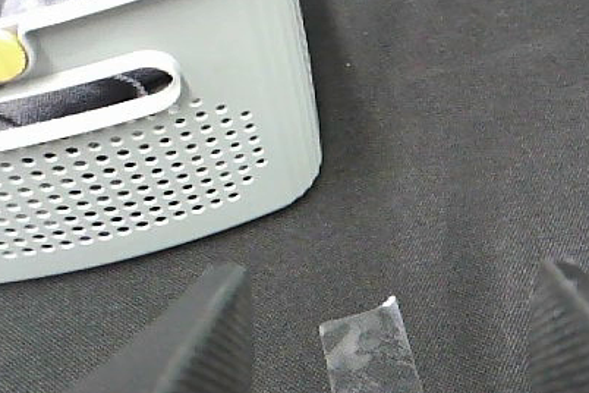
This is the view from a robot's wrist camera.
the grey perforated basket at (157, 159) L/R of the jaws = left
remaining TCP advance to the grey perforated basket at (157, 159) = 23.6 cm
